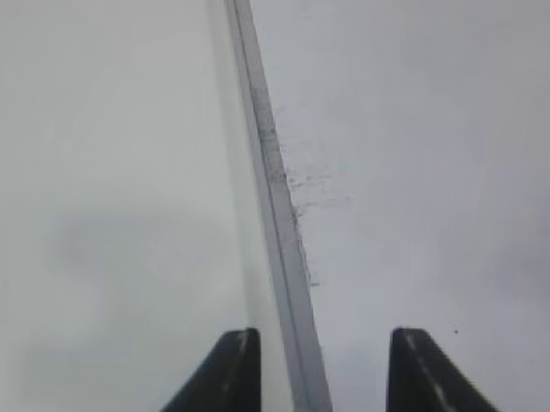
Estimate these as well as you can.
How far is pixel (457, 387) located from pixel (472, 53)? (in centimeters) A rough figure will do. About 39 cm.
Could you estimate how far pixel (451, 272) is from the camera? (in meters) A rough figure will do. Around 0.35 m.
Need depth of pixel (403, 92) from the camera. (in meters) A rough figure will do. That's 0.43 m.
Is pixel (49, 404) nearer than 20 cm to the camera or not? Nope
